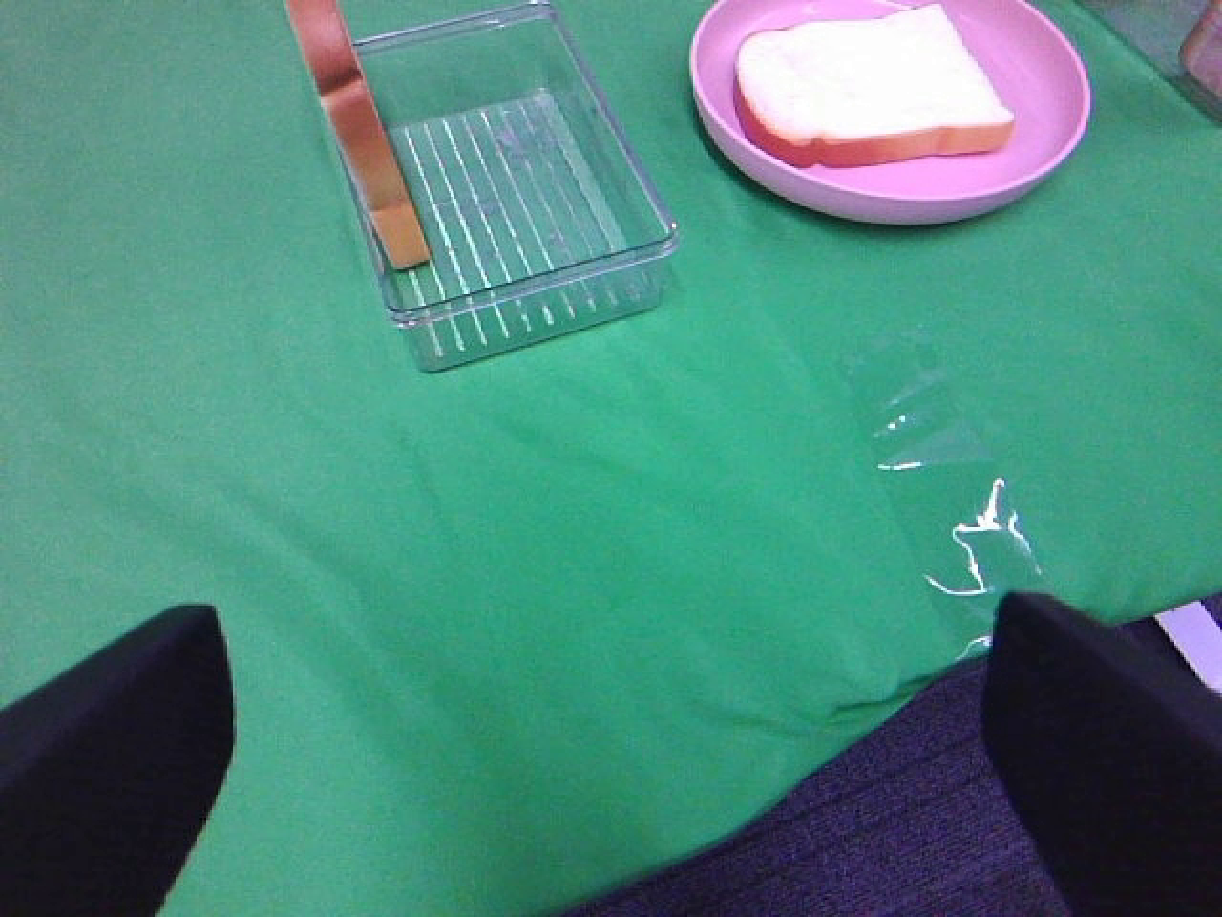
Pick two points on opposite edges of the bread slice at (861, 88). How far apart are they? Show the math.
Physical span ≈ 13.4 cm
Opposite edges: (735, 102), (986, 75)
Span in pixels = √((986 − 735)² + (102 − 75)²) = 252 px
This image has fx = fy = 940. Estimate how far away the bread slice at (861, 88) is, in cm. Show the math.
Depth = focal length × physical span / span in pixels = 940 × 13.4 / 252 = 50.0 cm
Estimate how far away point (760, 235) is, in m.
0.482
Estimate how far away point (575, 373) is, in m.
0.434
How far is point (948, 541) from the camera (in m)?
0.387
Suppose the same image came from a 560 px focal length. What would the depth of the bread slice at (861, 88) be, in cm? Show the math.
Depth = focal length × physical span / span in pixels = 560 × 13.4 / 252 = 29.8 cm
